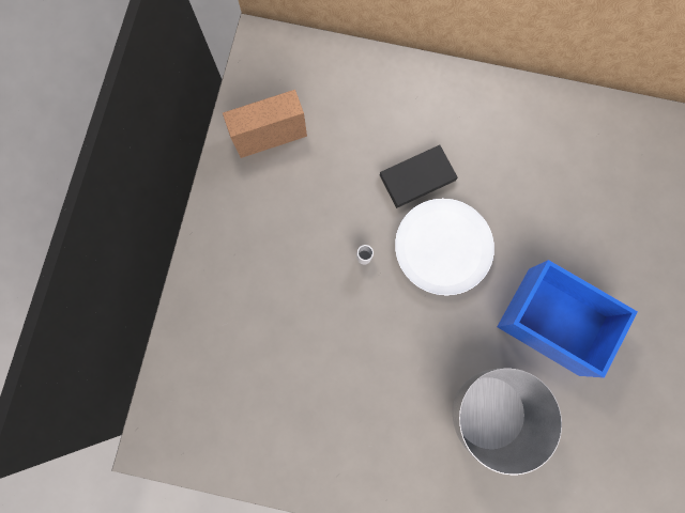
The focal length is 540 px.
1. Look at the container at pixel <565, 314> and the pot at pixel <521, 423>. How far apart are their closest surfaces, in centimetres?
7 cm
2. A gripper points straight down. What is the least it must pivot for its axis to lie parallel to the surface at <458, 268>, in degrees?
90 degrees
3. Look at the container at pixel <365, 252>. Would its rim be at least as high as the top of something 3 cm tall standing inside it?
Yes
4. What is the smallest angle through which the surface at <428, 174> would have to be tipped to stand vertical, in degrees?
90 degrees
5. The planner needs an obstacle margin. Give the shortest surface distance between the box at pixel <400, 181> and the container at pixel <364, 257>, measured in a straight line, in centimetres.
11 cm
